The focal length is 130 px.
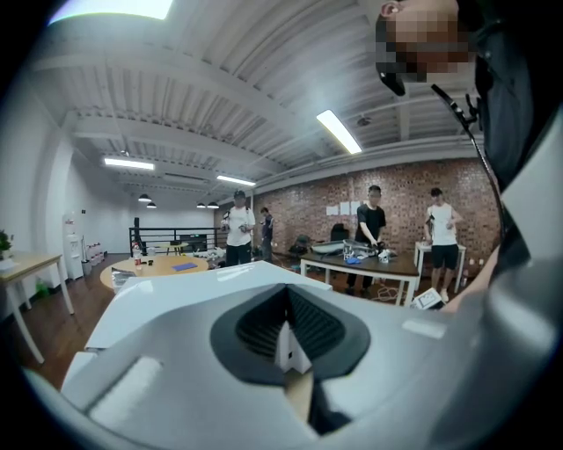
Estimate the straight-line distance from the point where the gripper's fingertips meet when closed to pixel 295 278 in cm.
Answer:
25.1

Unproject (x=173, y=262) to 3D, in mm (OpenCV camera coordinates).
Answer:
(-1102, 431, 1083)

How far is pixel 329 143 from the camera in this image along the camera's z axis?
8.843 feet

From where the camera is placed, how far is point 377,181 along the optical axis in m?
2.488

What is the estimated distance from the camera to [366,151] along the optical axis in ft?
7.368

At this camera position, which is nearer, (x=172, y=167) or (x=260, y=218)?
(x=172, y=167)

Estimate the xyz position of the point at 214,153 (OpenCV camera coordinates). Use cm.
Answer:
(-146.5, -140.5, 246.7)

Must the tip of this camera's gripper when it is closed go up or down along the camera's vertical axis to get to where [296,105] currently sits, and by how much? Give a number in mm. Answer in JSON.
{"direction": "up", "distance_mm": 1830}

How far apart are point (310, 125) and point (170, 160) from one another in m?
3.804

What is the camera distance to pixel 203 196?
486.0cm

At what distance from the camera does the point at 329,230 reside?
3.244m

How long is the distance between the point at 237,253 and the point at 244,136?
92.03 inches

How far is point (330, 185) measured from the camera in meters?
3.251

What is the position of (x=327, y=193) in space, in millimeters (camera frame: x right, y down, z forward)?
(1137, -666, 3304)

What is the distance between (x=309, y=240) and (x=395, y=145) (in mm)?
2961

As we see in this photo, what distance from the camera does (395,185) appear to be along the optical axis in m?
2.253

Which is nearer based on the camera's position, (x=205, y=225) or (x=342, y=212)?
(x=342, y=212)

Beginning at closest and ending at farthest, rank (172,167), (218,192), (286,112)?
(286,112)
(172,167)
(218,192)

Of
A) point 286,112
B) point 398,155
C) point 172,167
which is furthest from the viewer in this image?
point 172,167

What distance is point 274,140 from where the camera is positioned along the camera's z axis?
8.833 feet

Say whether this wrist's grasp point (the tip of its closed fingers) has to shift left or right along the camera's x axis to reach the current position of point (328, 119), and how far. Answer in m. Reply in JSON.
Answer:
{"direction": "right", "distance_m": 0.517}

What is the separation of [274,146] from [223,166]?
188.5cm

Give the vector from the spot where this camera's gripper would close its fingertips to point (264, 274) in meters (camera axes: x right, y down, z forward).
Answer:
(-0.063, 0.105, 0.253)

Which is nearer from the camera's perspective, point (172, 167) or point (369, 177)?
point (369, 177)

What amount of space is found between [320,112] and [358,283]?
8.708ft

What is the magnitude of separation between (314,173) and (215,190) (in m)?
3.780

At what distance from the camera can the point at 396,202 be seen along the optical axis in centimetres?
225.0
